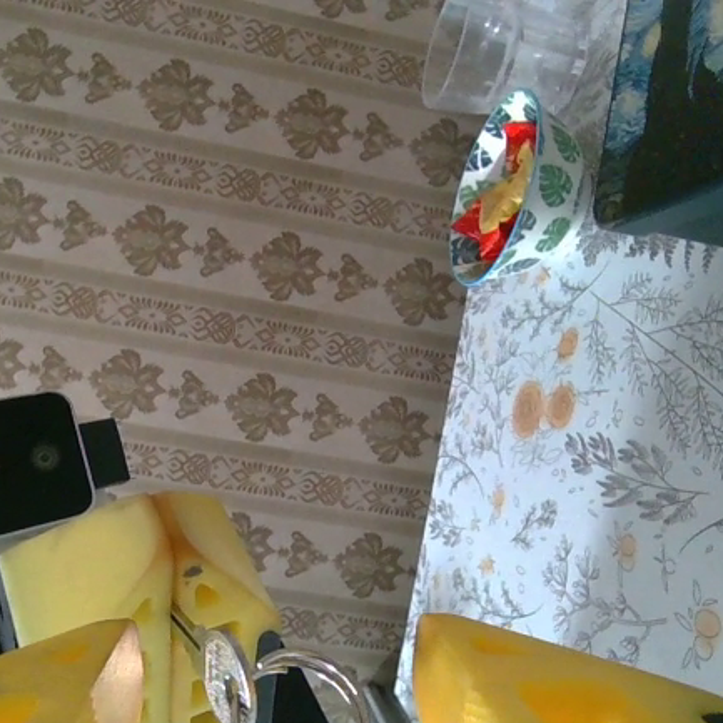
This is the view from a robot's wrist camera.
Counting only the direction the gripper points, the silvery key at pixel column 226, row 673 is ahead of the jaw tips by 2 cm.
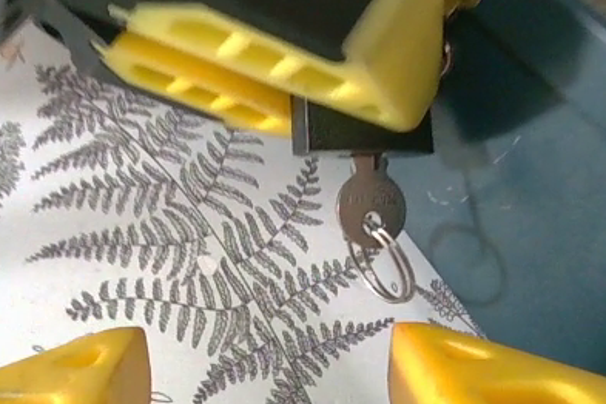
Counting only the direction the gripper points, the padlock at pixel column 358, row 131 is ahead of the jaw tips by 4 cm.
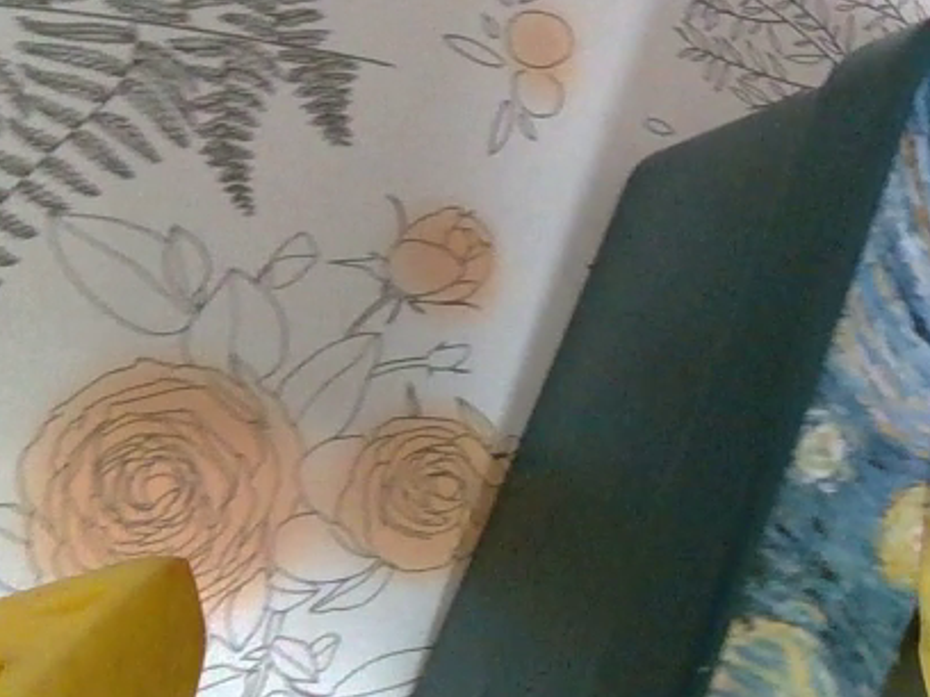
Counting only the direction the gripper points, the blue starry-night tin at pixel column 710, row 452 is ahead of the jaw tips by 1 cm.
